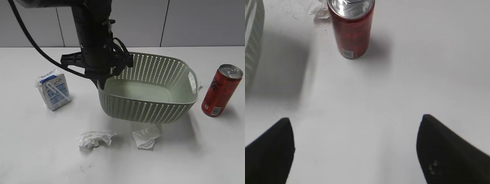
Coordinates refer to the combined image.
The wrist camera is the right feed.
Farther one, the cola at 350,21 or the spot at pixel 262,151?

the cola at 350,21

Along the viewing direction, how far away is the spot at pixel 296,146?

36.9 cm

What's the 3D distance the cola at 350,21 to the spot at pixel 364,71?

14.1 cm

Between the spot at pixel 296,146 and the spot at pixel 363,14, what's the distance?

23.7 cm

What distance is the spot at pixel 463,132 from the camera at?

38.5 cm

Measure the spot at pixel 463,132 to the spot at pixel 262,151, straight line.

36.2 cm

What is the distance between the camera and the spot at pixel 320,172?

36.5 cm

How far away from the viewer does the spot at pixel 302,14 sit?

40.2 cm

